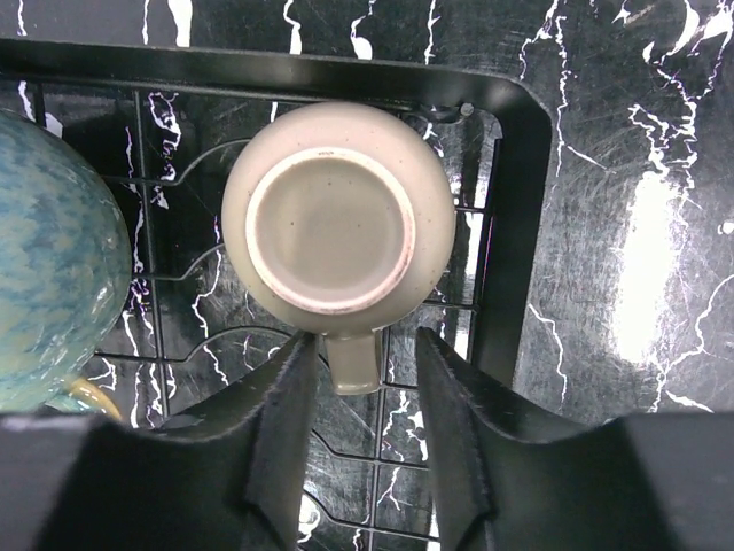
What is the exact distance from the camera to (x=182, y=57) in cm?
11.3

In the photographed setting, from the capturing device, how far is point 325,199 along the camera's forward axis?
10.4 cm

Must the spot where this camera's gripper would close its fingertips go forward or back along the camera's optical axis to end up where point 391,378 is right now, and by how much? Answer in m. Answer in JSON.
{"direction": "forward", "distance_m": 0.052}

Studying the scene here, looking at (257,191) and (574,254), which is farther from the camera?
(574,254)

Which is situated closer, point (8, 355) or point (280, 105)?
point (8, 355)

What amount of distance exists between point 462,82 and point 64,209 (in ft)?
0.359

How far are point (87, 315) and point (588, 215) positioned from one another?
0.178 metres

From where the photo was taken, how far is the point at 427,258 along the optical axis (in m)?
0.111

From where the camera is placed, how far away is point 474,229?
182mm

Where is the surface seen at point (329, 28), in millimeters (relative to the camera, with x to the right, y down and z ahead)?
(-15, -93, 165)

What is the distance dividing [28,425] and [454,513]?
0.069 m

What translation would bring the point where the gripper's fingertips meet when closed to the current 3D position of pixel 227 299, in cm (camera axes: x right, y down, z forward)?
(-6.1, -1.1, 4.7)

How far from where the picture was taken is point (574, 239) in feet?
0.593

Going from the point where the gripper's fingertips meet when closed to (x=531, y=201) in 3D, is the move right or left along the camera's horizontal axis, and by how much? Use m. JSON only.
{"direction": "right", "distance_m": 0.046}

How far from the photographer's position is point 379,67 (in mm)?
108

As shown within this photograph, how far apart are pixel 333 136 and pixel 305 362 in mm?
57

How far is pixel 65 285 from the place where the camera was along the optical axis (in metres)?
0.115

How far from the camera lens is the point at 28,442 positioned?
3.3 centimetres

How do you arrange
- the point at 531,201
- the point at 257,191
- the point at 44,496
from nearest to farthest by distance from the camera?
the point at 44,496, the point at 257,191, the point at 531,201

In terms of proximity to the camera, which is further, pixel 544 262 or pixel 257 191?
pixel 544 262

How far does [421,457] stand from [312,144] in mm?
163

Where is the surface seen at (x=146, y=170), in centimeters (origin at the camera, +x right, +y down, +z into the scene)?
(-9.2, -4.5, 18.2)

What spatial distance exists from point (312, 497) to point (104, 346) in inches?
4.84

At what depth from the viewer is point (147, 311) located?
0.199 metres

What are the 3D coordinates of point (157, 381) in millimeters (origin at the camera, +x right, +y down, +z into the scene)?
(-100, 47, 209)

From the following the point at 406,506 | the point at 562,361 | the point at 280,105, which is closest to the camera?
the point at 280,105

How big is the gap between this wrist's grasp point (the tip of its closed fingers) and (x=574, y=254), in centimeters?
9.5
